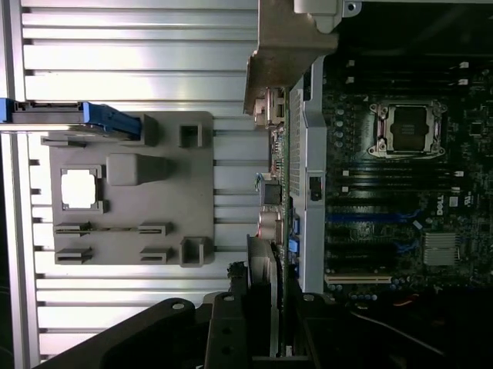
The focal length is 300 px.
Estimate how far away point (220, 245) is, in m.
0.422
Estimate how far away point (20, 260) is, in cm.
42.1
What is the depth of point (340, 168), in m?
0.393
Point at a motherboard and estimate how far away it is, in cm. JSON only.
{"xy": [410, 119], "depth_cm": 38.8}
